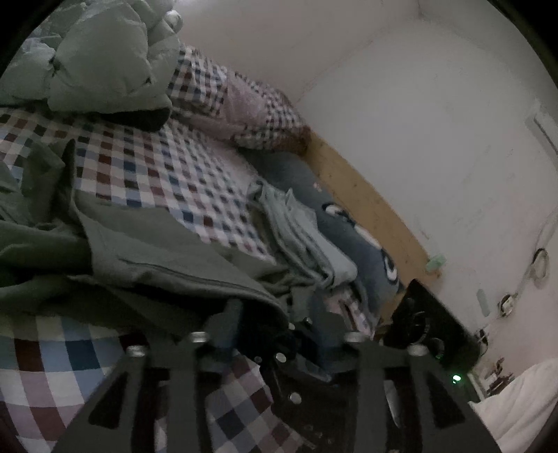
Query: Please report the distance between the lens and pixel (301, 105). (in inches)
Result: 54.9
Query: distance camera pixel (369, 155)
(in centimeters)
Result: 113.3
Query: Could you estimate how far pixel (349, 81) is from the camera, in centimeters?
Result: 119.1
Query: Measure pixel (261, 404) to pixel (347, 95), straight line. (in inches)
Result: 65.9
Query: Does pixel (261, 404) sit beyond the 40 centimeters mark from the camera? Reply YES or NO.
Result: NO.
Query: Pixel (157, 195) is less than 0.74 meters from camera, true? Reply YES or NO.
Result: YES.
